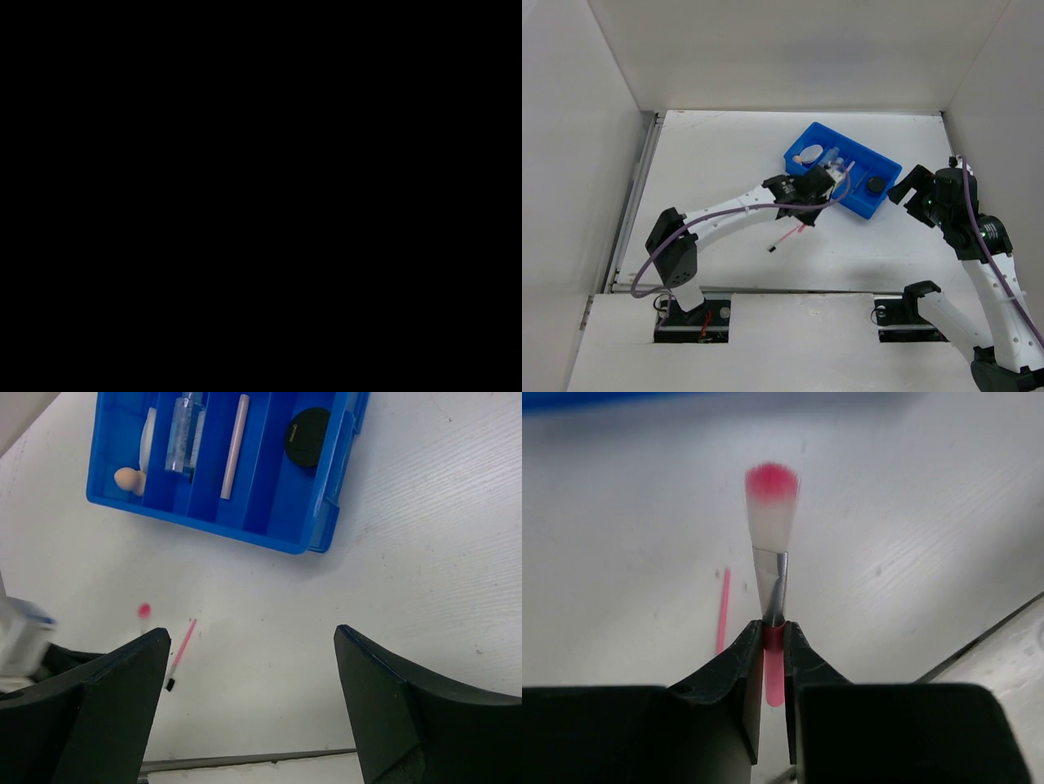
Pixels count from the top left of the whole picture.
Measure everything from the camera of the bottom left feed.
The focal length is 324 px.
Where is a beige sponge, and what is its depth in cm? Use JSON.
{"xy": [126, 478], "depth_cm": 46.2}
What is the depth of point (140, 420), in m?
0.49
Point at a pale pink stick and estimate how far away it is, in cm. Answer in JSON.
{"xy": [234, 445], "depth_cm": 41.2}
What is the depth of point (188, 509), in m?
0.40
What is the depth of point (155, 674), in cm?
13.0
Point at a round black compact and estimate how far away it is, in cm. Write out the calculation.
Position in the image: (307, 426)
Endpoints: (297, 466), (312, 407)
Apparent size = √((312 - 297)² + (466 - 407)²) = 61 px
True size ≈ 6.3 cm
Depth = focal length × true size / apparent size = 324 × 6.3 / 61 = 33.5 cm
